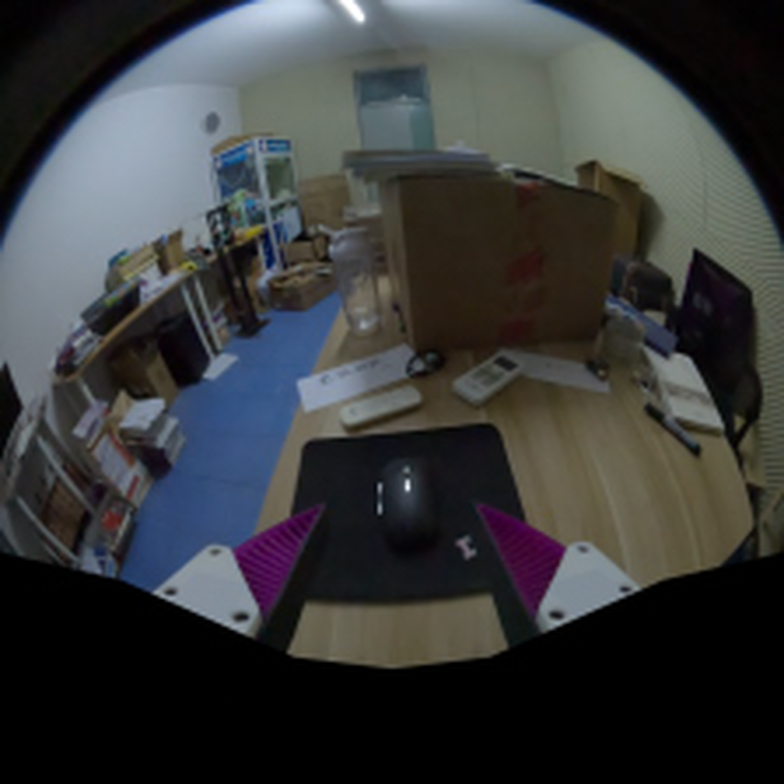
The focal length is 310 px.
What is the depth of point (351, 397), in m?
0.48
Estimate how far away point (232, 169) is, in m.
2.25
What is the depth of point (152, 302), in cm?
138.7
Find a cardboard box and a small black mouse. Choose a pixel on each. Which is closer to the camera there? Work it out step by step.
Cardboard box: at (474, 260), depth ~ 43.3 cm
Small black mouse: at (407, 495), depth ~ 28.7 cm
Comparison: 28.7 < 43.3
Answer: small black mouse
